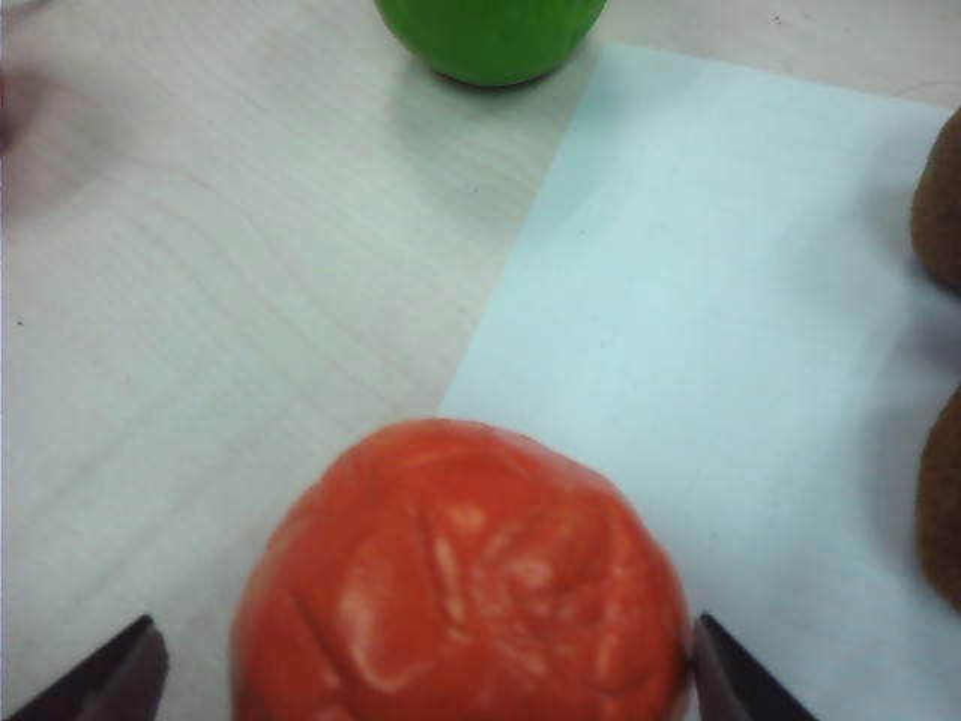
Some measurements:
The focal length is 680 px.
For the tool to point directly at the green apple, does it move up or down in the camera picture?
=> That's a move up.
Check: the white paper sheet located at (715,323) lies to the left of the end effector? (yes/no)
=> No.
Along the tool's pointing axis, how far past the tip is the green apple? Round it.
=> 6 inches from the fingertips.
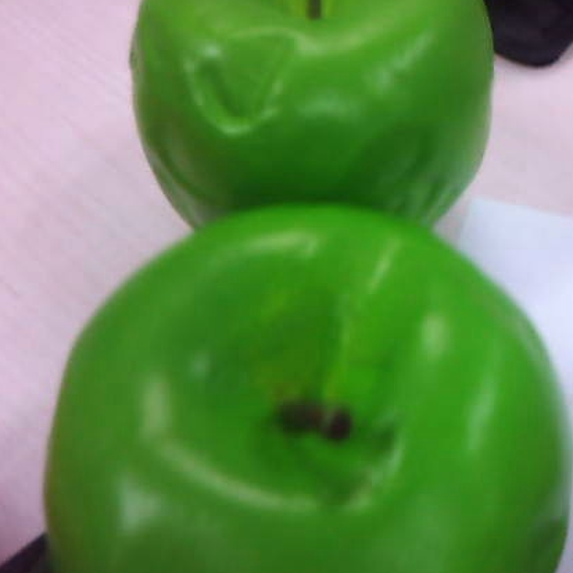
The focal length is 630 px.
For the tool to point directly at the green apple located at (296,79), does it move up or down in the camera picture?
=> That's a move up.
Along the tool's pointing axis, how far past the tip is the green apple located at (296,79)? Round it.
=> 2 inches from the fingertips.
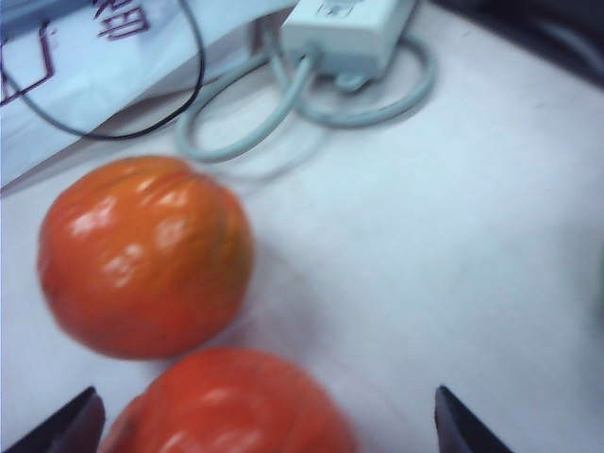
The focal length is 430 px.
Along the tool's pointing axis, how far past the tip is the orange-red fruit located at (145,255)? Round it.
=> 2 inches from the fingertips.
